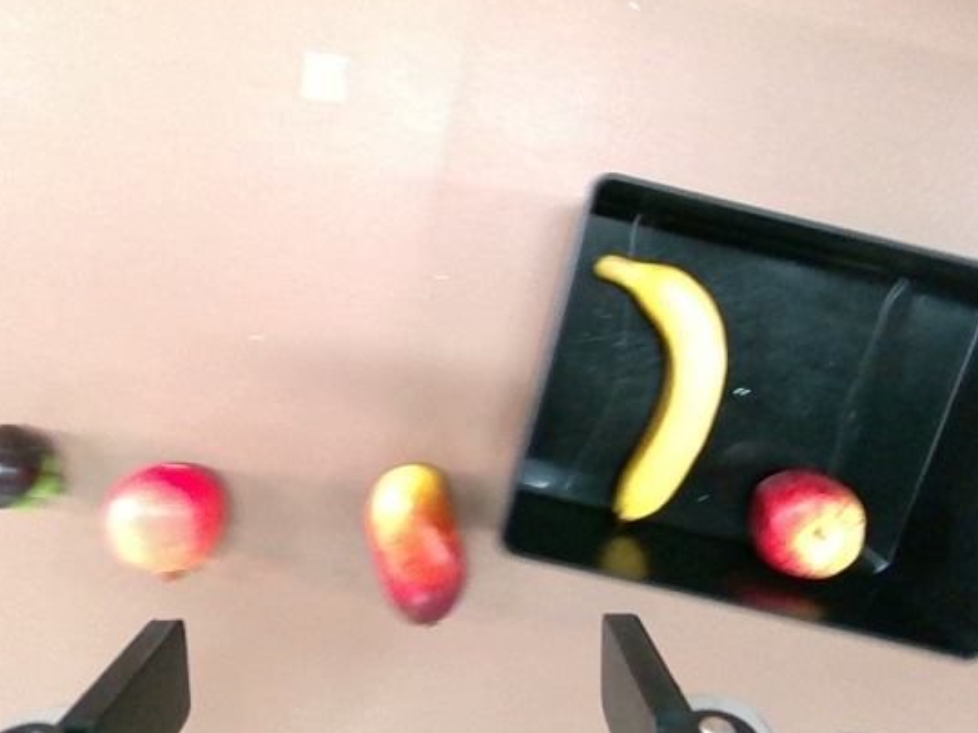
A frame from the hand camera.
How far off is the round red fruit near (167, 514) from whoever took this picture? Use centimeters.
49.6 centimeters from the camera.
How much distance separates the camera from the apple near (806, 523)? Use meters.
0.472 meters or so.
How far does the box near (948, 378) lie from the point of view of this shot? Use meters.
0.508 meters or so.
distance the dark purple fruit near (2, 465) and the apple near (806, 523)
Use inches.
It's about 22.3 inches.
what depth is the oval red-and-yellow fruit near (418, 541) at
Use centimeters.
About 49.8 centimeters.
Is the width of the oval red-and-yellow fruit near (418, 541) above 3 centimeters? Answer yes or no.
yes
